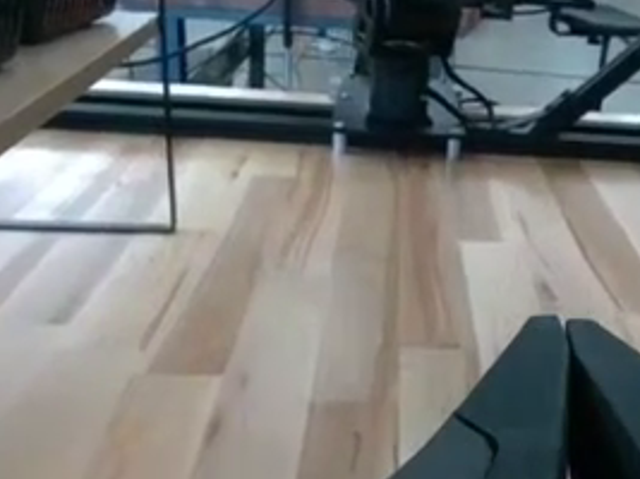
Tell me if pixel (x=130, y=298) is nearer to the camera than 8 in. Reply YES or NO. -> NO
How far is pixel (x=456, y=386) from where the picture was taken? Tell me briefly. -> 15.4 in or so.
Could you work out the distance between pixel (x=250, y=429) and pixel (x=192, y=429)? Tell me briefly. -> Straight line: 1.0 in.
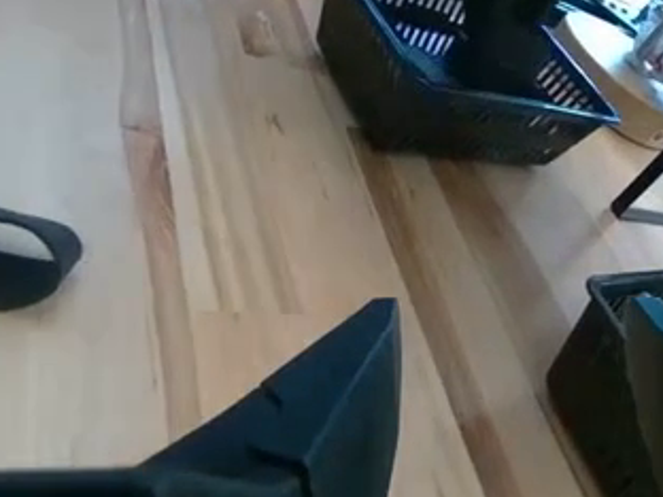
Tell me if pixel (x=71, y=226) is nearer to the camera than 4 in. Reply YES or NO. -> NO
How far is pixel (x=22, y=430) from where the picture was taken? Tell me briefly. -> 7.3 in or so.
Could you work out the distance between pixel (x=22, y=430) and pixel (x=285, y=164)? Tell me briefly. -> Straight line: 5.9 in.
